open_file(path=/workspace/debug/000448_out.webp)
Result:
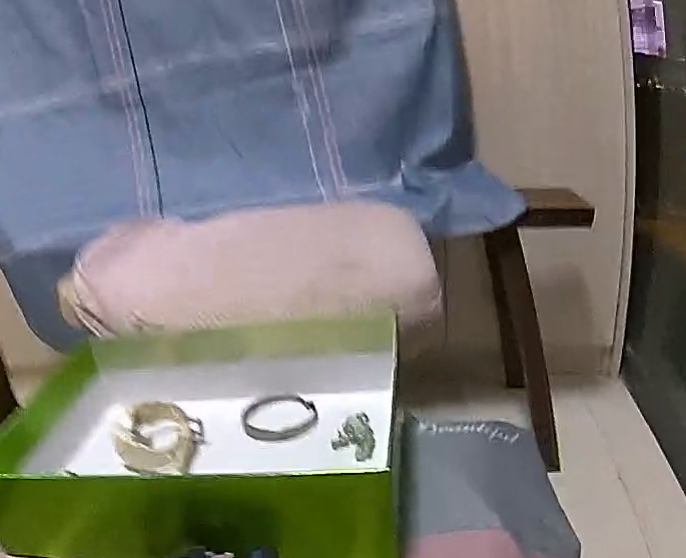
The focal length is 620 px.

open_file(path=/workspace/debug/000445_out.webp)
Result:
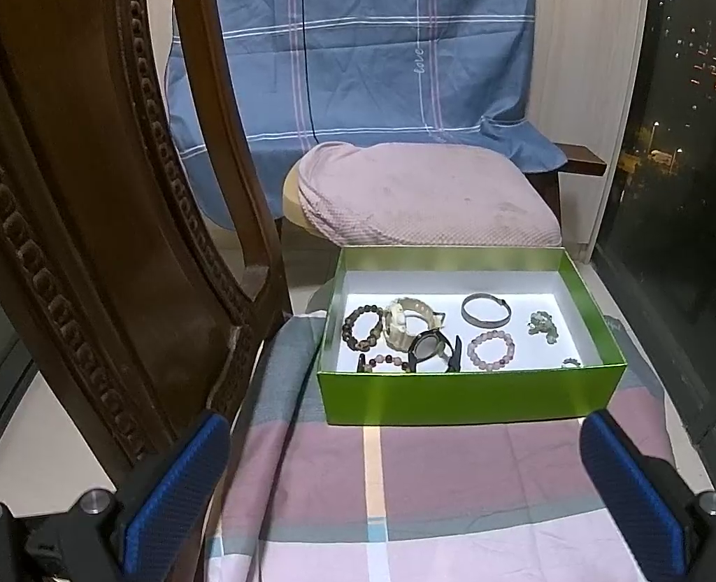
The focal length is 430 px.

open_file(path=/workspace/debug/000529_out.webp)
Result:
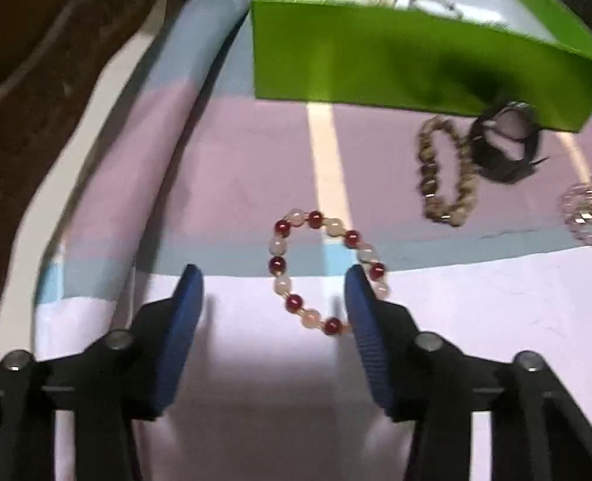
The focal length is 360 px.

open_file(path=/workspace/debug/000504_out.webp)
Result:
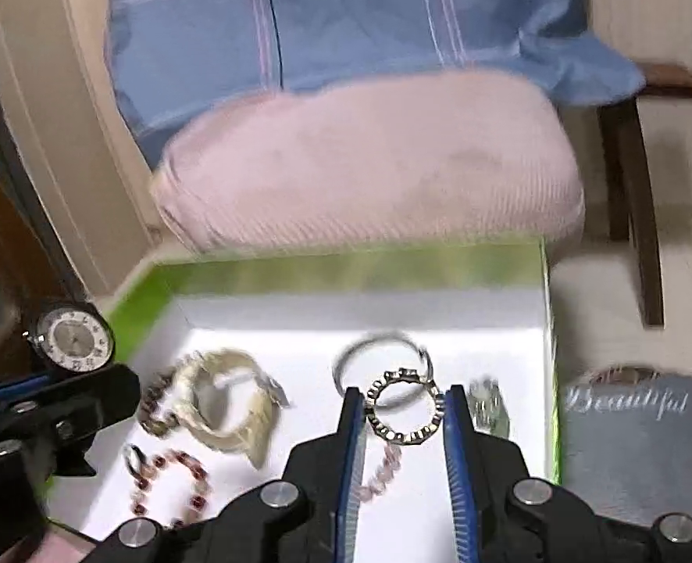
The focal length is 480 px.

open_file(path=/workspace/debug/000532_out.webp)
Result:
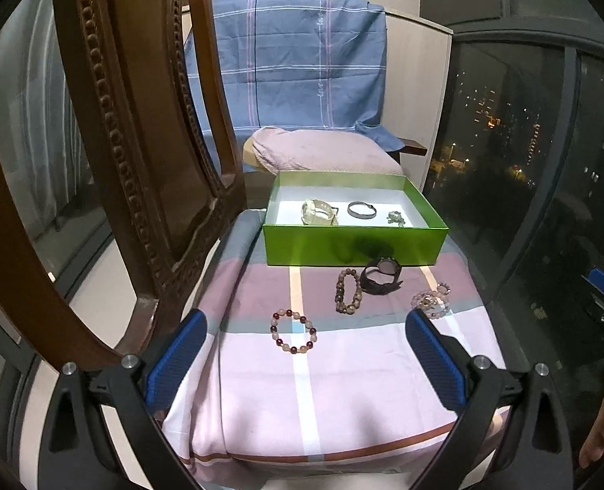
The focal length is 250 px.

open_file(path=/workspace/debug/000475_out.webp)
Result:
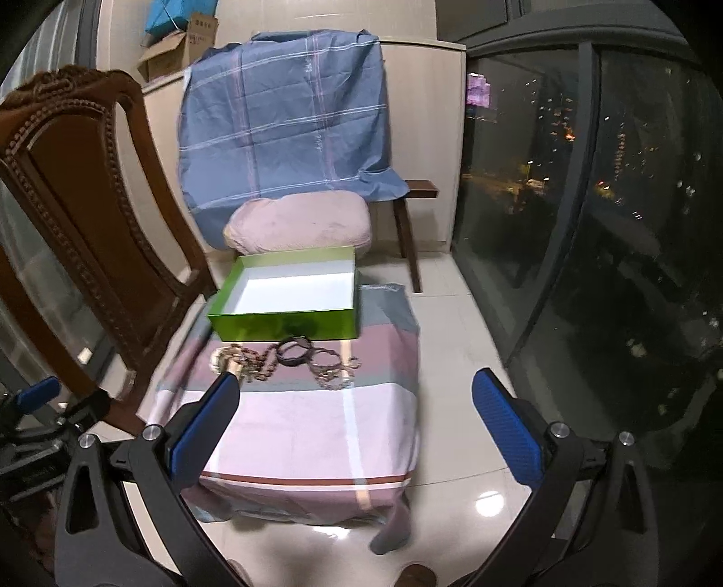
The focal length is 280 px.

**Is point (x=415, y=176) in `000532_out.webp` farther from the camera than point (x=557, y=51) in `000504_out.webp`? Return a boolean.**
True

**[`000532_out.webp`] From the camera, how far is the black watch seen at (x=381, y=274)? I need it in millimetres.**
355

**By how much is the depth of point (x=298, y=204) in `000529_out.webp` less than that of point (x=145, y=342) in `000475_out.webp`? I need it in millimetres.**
191

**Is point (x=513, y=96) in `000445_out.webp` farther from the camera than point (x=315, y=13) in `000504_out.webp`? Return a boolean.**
True

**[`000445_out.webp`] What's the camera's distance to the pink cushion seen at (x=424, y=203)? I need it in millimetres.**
575

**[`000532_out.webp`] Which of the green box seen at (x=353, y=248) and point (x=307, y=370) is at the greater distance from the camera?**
green box seen at (x=353, y=248)

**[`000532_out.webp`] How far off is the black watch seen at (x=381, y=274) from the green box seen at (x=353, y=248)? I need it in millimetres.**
61

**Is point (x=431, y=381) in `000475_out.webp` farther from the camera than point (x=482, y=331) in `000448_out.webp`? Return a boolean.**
False

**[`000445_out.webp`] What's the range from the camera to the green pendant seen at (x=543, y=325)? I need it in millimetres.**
472

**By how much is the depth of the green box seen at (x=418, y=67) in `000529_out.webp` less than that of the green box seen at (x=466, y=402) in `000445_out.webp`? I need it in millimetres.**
167

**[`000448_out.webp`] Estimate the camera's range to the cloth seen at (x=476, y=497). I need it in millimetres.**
382

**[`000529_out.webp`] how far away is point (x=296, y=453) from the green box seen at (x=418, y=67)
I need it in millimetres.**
210

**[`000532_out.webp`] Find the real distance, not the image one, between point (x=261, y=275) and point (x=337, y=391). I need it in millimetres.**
191

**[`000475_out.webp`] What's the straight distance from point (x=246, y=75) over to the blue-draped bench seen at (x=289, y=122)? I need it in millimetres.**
321

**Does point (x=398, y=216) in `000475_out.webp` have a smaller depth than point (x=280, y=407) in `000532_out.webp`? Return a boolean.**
False

